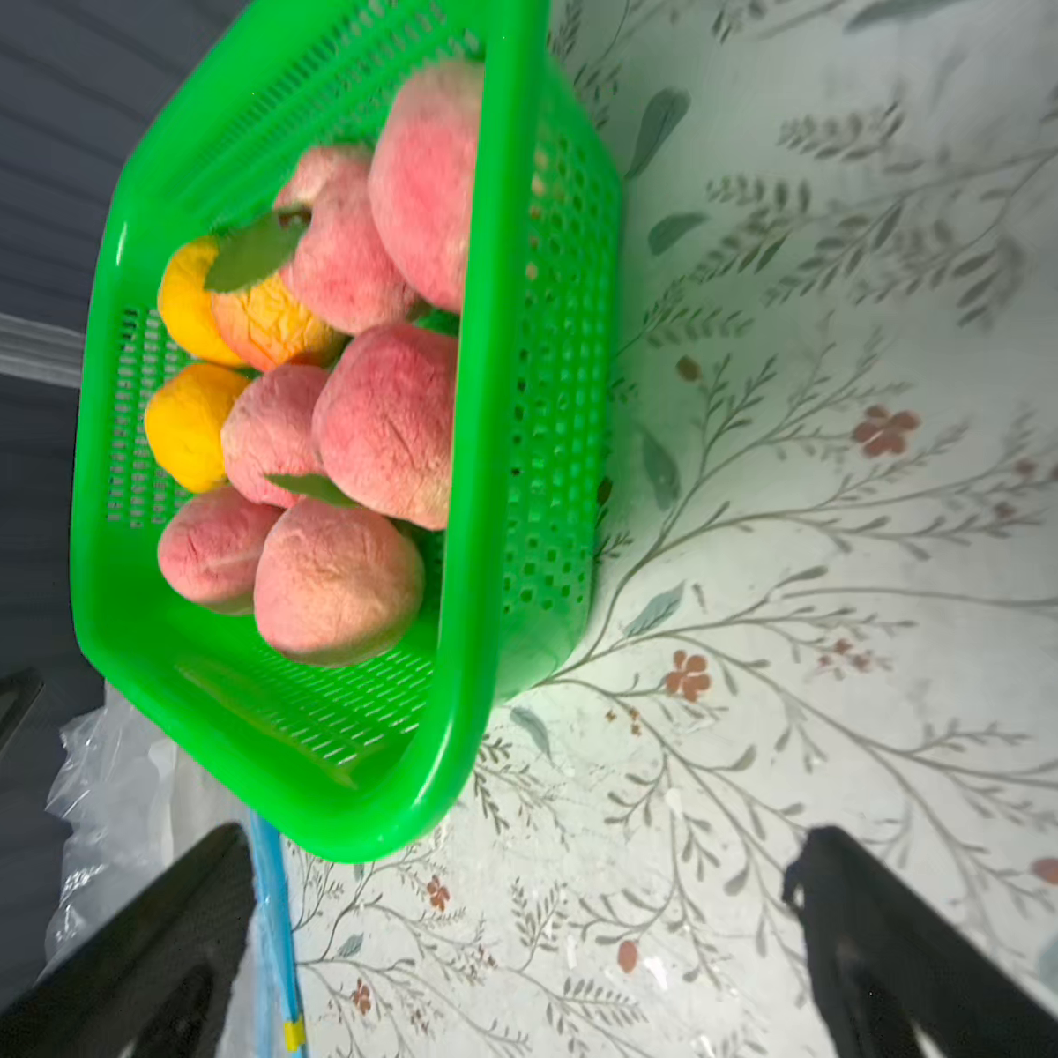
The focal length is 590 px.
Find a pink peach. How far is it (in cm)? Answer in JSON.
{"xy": [339, 585], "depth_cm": 21.8}
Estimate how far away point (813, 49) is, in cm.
18.0
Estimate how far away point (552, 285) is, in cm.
17.2
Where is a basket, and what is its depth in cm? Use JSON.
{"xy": [345, 751], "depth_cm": 19.4}
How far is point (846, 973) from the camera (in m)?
0.083
